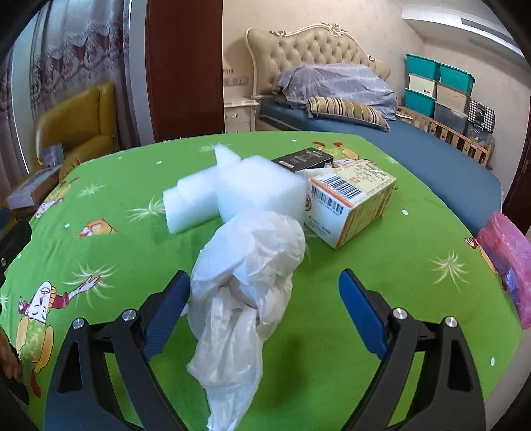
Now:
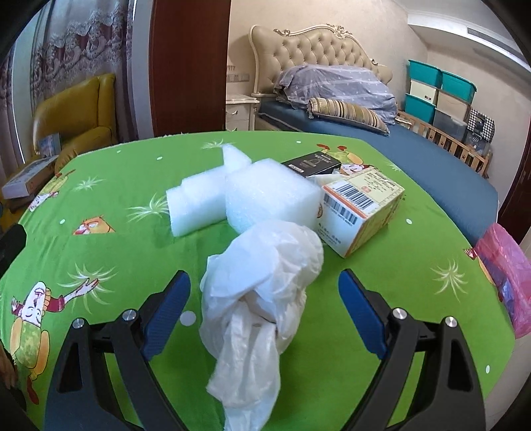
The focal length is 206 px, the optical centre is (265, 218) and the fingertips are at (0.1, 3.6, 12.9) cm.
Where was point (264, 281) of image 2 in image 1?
[239, 264]
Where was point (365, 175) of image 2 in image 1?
[354, 167]
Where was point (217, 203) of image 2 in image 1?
[211, 200]
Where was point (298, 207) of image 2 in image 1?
[282, 198]
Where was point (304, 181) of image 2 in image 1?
[291, 175]
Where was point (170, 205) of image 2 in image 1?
[166, 204]
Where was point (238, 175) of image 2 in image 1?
[228, 172]
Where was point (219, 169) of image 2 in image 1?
[213, 169]
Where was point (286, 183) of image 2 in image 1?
[273, 178]
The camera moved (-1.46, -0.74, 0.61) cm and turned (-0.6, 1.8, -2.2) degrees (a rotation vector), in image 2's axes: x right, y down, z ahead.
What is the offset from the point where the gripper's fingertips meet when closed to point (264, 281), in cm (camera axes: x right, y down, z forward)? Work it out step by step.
Match in image 1: (239, 264)
Lens distortion: small
Without the rotation = (239, 264) rotated by (0.6, -1.8, 2.2) degrees = (231, 261)
Disparity in x = 231 - 264 = -33 px
Pixels from centre = 231 - 265 = -34 px
Depth = (focal length * move right - pixels from centre * move ahead) / disparity = (206 * (-1.46) - (-34) * 0.61) / (-33) = (-300.76 - (-20.74)) / (-33) = -280.02 / (-33) = 8.5 cm
Right of the camera = (x - centre x) * depth / focal length = (264 - 265) * 8.5 / 206 = 0.0 cm
Down from the camera = (y - centre y) * depth / focal length = (281 - 218) * 8.5 / 206 = 2.6 cm
From the fingertips = (right, down, depth) - fingertips = (0.0, 2.6, 8.5) - (0.1, 3.6, 12.9) = (-0.1, -1.0, -4.4) cm
Would the fingertips close on that exact spot? no
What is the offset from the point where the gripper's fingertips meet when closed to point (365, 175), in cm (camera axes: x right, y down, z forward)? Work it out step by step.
Match in image 1: (354, 167)
Lens distortion: too large to triangulate
Depth by eye: about 19.9 cm
Right of the camera: about 10.8 cm
Down from the camera: about -4.7 cm
From the fingertips = (right, down, depth) - fingertips = (10.8, -4.7, 19.9) - (0.1, 3.6, 12.9) = (10.7, -8.3, 7.0) cm
Would the fingertips close on that exact spot? no
